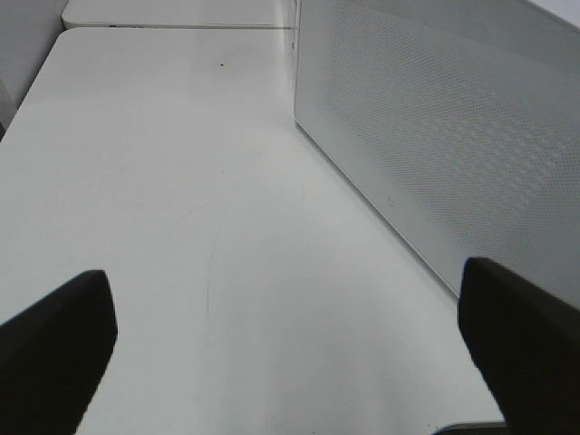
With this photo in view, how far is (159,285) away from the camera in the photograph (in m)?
0.40

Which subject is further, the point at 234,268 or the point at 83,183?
the point at 83,183

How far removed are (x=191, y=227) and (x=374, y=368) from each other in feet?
0.69

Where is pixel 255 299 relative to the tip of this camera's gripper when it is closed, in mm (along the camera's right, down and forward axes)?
(-29, 57, 268)

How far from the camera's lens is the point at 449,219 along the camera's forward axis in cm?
36.2

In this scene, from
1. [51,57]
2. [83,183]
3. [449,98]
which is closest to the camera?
[449,98]

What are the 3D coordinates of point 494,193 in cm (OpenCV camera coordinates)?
(14.2, -0.3, 31.1)

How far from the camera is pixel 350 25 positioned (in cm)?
38.6

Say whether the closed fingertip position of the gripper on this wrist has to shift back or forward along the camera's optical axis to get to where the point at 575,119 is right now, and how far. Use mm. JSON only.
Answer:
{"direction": "forward", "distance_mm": 123}

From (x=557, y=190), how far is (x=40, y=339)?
277mm

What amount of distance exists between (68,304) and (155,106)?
0.50 metres

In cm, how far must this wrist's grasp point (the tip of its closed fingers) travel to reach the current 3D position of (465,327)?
4.7

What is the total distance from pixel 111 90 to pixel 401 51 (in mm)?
399

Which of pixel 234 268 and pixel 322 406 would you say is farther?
pixel 234 268

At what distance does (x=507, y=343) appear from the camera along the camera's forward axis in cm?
10.0

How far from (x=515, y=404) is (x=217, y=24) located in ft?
2.29

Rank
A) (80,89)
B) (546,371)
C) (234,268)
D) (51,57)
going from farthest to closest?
(51,57) > (80,89) > (234,268) > (546,371)

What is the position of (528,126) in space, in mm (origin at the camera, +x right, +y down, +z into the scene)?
(144, -43, 270)

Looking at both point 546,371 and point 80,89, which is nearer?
point 546,371

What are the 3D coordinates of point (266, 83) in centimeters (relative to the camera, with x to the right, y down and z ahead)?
(-2.9, -15.3, 60.1)

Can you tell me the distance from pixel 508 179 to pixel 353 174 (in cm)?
19.3

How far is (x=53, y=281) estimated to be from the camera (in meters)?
0.40

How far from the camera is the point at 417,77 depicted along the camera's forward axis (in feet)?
1.11

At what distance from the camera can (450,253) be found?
0.38 metres

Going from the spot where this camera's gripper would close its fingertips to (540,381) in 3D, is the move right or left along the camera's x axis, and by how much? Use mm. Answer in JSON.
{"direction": "right", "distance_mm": 50}

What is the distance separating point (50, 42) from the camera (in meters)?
0.66

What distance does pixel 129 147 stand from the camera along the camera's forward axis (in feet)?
1.69
